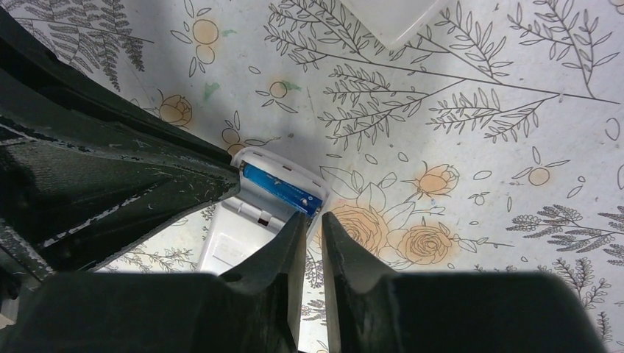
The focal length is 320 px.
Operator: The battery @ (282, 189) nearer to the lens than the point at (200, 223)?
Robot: Yep
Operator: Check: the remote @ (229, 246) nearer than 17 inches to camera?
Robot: Yep
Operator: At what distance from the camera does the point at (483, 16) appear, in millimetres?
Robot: Roughly 129 millimetres.
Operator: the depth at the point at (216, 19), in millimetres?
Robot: That's 146 millimetres.
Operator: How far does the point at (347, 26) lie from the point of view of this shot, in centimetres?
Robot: Its depth is about 13.8 centimetres.
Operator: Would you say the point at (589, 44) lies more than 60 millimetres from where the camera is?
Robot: Yep
